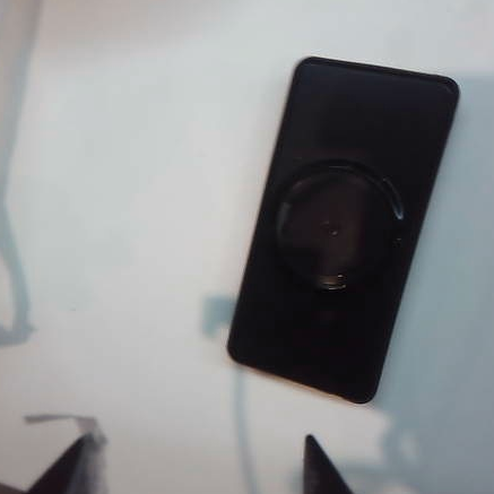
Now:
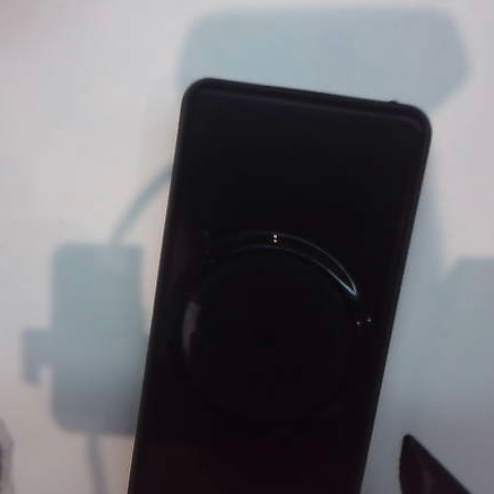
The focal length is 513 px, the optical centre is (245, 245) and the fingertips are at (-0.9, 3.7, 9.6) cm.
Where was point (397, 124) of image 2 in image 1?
[435, 89]
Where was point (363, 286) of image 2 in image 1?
[403, 198]
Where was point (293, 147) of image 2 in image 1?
[362, 102]
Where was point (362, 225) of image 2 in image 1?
[405, 156]
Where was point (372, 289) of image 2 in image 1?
[409, 201]
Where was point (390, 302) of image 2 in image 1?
[422, 211]
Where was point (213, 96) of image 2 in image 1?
[312, 67]
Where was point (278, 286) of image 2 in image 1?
[342, 194]
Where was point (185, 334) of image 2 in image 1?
[279, 224]
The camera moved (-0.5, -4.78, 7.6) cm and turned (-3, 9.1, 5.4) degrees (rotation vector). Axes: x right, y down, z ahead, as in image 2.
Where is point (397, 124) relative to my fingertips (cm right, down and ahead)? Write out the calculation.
In image 1: (435, 89)
Lens distortion: small
Without the rotation = (435, 89) rotated by (3, -9.1, -5.4) degrees = (333, 53)
Shift in y = 53 - 124 = -71 px
Pixels from centre = 53 - 245 = -192 px
Depth = (focal length * move down - pixels from centre * move ahead) / shift = (513 * (-4.78) - (-192) * 7.6) / (-71) = (-2452.14 - (-1459.2)) / (-71) = -992.94 / (-71) = 14.0 cm
Right of the camera = (x - centre x) * depth / focal length = (397 - 245) * 14.0 / 513 = 4.1 cm
Down from the camera = (y - centre y) * depth / focal length = (124 - 245) * 14.0 / 513 = -3.3 cm
Offset = (right, down, depth) - fingertips = (4.1, -3.3, 14.0) - (-0.9, 3.7, 9.6) = (5.0, -7.0, 4.4) cm
Between the fingers? no
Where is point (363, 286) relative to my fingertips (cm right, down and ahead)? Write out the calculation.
In image 1: (403, 198)
Lens distortion: small
Without the rotation = (403, 198) rotated by (3, -9.1, -5.4) degrees = (312, 162)
Shift in y = 162 - 286 = -124 px
Pixels from centre = 162 - 245 = -83 px
Depth = (focal length * move down - pixels from centre * move ahead) / shift = (513 * (-4.78) - (-83) * 7.6) / (-124) = (-2452.14 - (-630.8)) / (-124) = -1821.34 / (-124) = 14.7 cm
Right of the camera = (x - centre x) * depth / focal length = (363 - 245) * 14.7 / 513 = 3.4 cm
Down from the camera = (y - centre y) * depth / focal length = (286 - 245) * 14.7 / 513 = 1.2 cm
Offset = (right, down, depth) - fingertips = (3.4, 1.2, 14.7) - (-0.9, 3.7, 9.6) = (4.3, -2.5, 5.1) cm
Between the fingers? no
